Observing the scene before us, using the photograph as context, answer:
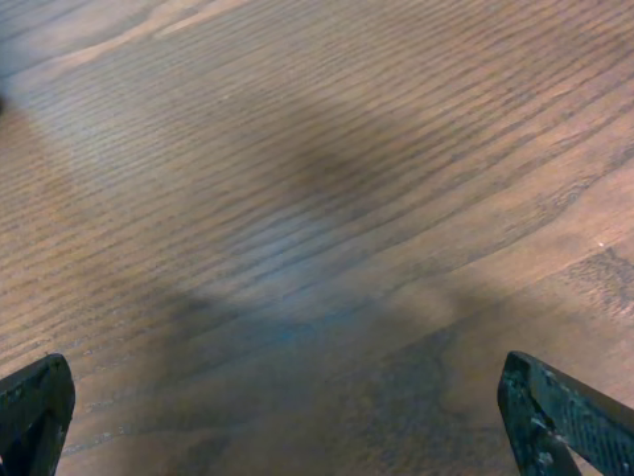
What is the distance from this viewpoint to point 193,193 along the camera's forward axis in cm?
16.4

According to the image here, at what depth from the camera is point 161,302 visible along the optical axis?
5.70 inches

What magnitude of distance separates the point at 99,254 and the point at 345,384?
10.1 centimetres

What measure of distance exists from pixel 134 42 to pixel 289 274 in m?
0.150

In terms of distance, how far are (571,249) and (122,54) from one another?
8.24 inches

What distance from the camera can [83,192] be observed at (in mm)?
168

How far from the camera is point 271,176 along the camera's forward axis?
16.4 centimetres

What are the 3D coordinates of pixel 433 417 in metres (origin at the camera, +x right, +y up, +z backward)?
(0.033, -0.051, -0.125)

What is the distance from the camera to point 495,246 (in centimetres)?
14.7

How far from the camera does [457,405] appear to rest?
12.6 cm

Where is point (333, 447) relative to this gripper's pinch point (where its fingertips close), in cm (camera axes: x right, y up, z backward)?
(1.3, -2.5, -2.8)

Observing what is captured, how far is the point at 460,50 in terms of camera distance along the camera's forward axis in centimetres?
18.7

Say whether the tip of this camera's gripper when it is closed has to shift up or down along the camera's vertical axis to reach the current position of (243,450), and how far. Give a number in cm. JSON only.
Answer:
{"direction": "down", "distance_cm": 2.8}

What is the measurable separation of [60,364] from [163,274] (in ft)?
0.210

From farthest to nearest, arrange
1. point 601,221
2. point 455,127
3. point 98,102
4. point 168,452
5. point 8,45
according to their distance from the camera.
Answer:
1. point 8,45
2. point 98,102
3. point 455,127
4. point 601,221
5. point 168,452

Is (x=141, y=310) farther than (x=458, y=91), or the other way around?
(x=458, y=91)

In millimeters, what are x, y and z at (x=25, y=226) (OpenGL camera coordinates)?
(-118, 5, -162)

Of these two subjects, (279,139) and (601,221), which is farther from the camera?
(279,139)

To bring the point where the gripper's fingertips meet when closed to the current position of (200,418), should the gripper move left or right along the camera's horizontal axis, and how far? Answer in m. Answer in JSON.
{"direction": "left", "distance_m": 0.027}

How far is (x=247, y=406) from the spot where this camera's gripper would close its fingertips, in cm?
4.0

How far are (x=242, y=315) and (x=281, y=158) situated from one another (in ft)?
0.210

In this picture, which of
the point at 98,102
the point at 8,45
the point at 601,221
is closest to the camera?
the point at 601,221

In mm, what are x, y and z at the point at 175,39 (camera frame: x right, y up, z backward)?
(-70, 98, -205)

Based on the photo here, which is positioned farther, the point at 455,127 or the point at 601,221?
the point at 455,127

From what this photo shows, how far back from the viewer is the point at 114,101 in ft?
0.620

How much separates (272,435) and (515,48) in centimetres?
17.8

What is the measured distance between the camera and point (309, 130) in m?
0.173
